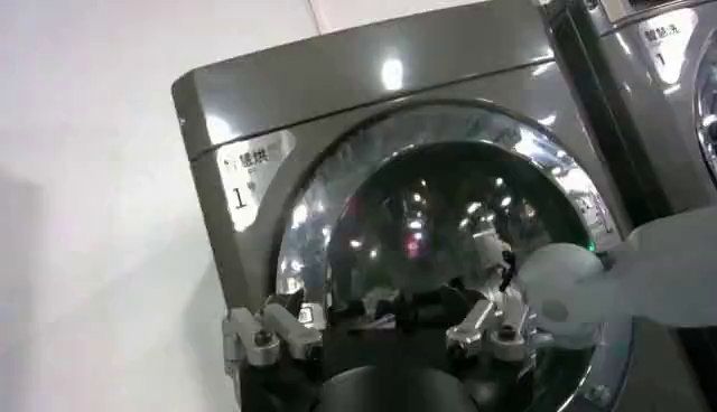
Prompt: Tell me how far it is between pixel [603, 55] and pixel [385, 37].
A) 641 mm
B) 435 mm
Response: B

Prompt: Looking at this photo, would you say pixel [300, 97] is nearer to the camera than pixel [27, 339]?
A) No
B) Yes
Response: B

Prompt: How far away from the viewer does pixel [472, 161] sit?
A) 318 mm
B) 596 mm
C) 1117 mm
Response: B

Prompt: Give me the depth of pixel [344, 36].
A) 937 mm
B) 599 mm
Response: B

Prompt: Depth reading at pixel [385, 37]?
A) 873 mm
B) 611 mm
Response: B

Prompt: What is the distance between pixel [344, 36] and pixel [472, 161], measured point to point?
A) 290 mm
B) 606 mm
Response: A

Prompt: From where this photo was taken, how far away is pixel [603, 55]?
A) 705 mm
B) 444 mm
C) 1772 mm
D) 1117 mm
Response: A

